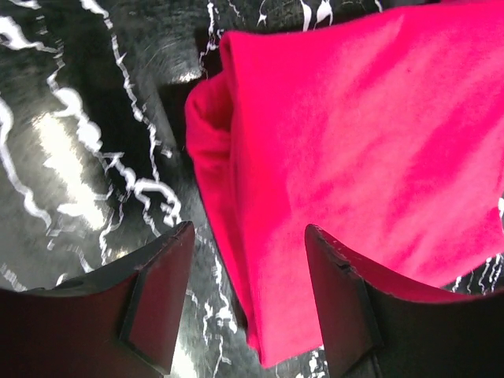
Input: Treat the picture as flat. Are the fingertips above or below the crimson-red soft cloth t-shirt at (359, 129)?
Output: Below.
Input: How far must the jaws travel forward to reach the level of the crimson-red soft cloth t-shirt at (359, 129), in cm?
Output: 4.7 cm.
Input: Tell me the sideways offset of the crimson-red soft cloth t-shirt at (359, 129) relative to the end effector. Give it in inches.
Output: 2.3 in to the right.
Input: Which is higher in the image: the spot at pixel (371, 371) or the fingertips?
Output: The fingertips.
